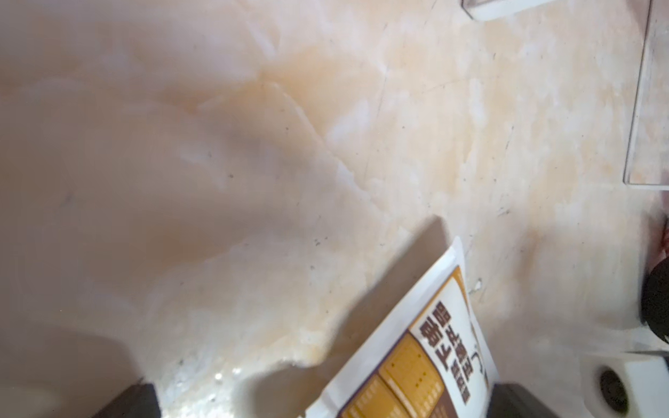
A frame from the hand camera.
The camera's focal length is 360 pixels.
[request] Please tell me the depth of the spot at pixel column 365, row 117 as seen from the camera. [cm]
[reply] ~14.3 cm.
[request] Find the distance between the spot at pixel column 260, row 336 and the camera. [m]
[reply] ~0.122 m.
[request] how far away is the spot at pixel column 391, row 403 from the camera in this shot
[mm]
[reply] ~132 mm.
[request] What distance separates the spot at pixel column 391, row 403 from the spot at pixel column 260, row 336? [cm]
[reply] ~5.3 cm.
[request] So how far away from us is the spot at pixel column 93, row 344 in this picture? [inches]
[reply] ~3.6 in.
